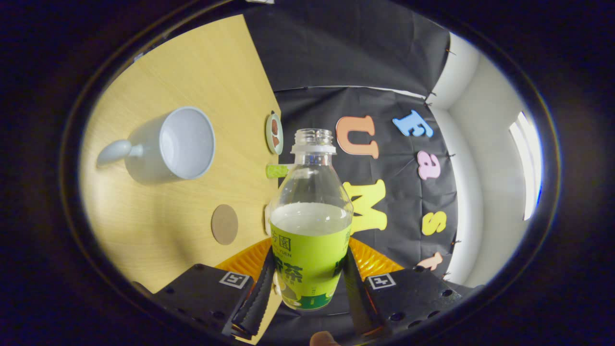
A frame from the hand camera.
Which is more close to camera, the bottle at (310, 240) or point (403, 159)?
Looks like the bottle at (310, 240).

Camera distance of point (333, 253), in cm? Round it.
9cm or so.

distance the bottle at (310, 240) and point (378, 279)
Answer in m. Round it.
Estimated: 0.05m.

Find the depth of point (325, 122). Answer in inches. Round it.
Point (325, 122) sits about 35in away.

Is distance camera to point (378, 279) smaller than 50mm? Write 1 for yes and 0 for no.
0

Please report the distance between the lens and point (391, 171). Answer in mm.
Roughly 876mm.

